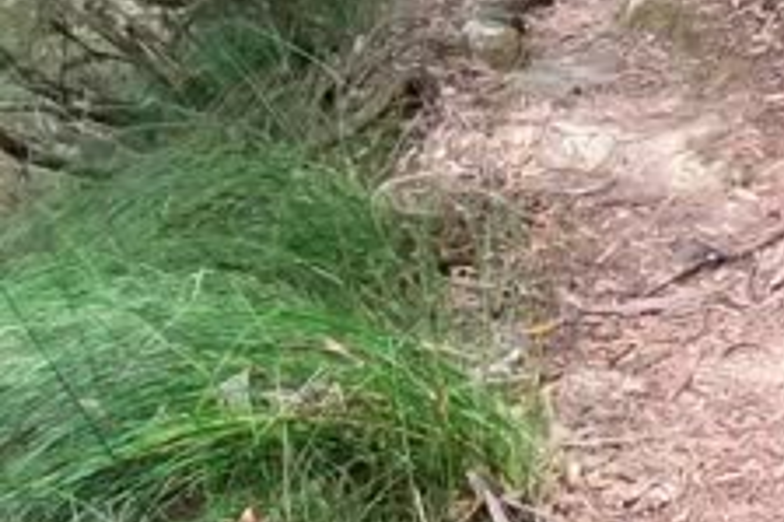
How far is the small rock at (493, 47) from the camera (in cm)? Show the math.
Edge pixels: (463, 40), (524, 40)
True size ≈ 20.1 cm
Apparent size = 524 − 463 = 61 px
Focal length ≈ 1640 px
Depth = focal length × true size ÷ apparent size = 1640 × 20.1 ÷ 61 = 540.4 cm
